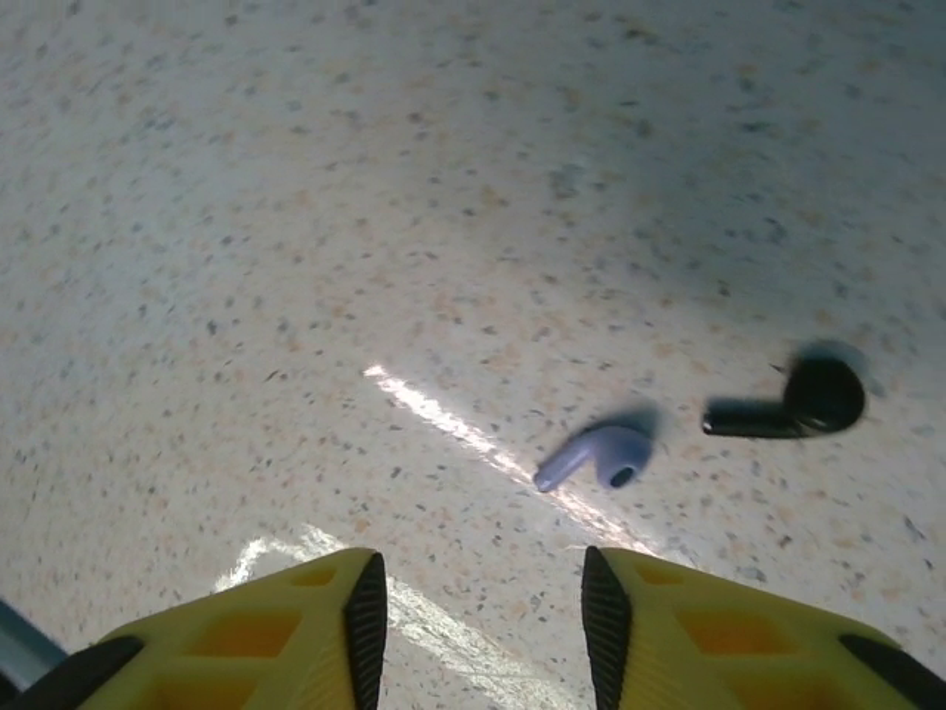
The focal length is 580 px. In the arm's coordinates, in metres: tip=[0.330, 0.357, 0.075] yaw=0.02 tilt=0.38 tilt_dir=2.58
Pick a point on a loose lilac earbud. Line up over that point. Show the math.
Loose lilac earbud: pixel (599, 456)
Going straight down, the gripper lands at: (558, 434)
Gap right in the picture ~ 0.012 m
Gap up in the picture ~ 0.000 m
Picture right, in the arm's axes = (cos(yaw), sin(yaw)) = (cos(0.02), sin(0.02)) = (1.000, 0.020)
Picture up, in the arm's axes = (-sin(yaw), cos(yaw)) = (-0.020, 1.000)
Move = gap right * picture right + gap up * picture up = 0.012 * (1.000, 0.020) + 0.000 * (-0.020, 1.000) = (0.012, 0.000) m
New position = tip + move = (0.330, 0.357) + (0.012, 0.000) = (0.342, 0.357) m
Length of the move = sqrt(0.012**2 + 0.000**2) = 0.012 m
Already lined up (within 0.02 m)? 0.012 < 0.02, so yes
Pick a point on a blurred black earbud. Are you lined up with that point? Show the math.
Blurred black earbud: pixel (791, 406)
Going straight down, the gripper lands at: (558, 434)
Gap right in the picture ~ 0.052 m
Gap up in the picture ~ 0.016 m
Picture right, in the arm's axes = (cos(yaw), sin(yaw)) = (cos(0.02), sin(0.02)) = (1.000, 0.020)
Picture up, in the arm's axes = (-sin(yaw), cos(yaw)) = (-0.020, 1.000)
Move = gap right * picture right + gap up * picture up = 0.052 * (1.000, 0.020) + 0.016 * (-0.020, 1.000) = (0.052, 0.017) m
New position = tip + move = (0.330, 0.357) + (0.052, 0.017) = (0.382, 0.374) m
Length of the move = sqrt(0.052**2 + 0.017**2) = 0.055 m
Lined up (within 0.02 m)? 0.055 >= 0.02, so no
